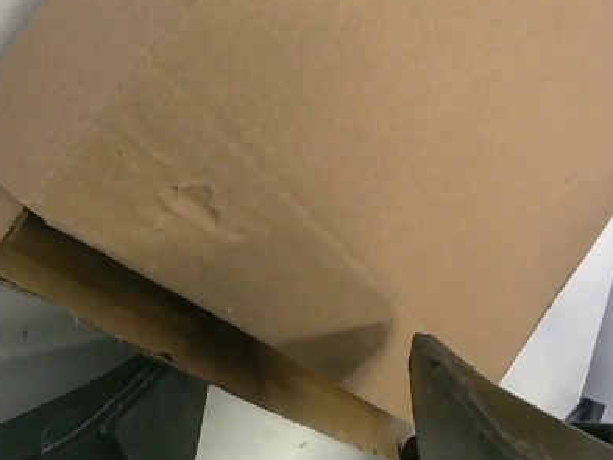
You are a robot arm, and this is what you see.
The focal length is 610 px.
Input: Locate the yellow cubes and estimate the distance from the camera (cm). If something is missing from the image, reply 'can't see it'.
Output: can't see it
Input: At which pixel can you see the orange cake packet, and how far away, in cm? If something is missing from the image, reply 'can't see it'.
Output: can't see it
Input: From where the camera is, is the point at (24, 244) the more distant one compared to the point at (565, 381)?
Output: No
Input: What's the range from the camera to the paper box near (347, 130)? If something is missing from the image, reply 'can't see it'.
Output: 11.5 cm
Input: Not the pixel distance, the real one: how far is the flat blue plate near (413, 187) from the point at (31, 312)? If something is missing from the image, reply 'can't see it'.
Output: can't see it
